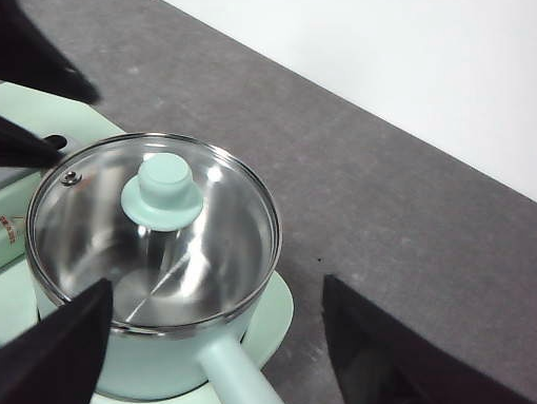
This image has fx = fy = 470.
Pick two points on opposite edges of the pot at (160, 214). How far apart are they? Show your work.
Physical span ≈ 17.8 cm
Opposite edges: (142, 134), (170, 395)
Span in pixels = √((170 - 142)² + (395 - 134)²) = 262 px
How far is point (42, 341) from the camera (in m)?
0.09
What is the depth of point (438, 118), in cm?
64.7
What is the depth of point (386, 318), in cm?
9.8
